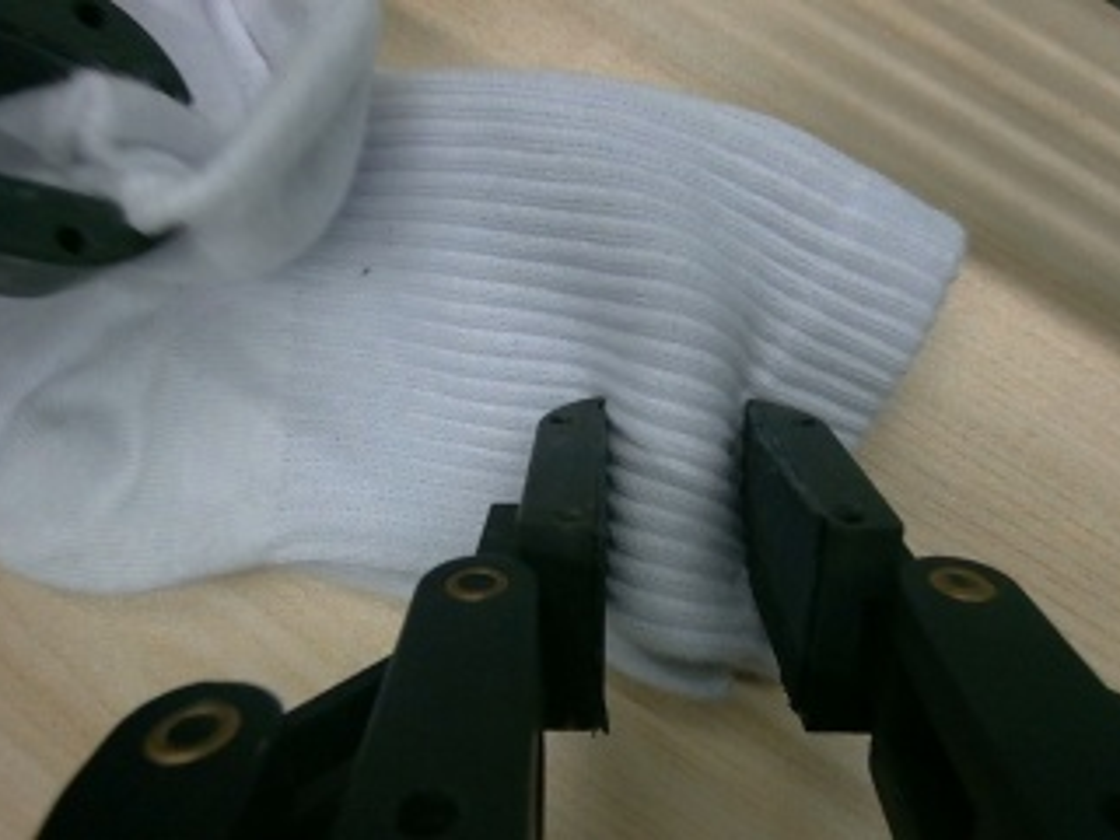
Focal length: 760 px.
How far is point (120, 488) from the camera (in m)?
0.100
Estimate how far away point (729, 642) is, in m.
0.092
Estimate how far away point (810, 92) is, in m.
0.120
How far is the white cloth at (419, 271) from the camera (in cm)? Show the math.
True size ≈ 6.7 cm
Endpoints: (338, 574), (473, 74)
Apparent size = sqrt((473 - 338)^2 + (574 - 74)^2) = 518 px
Distance = focal length * true size / apparent size = 760 * 6.7 / 518 = 9.8 cm
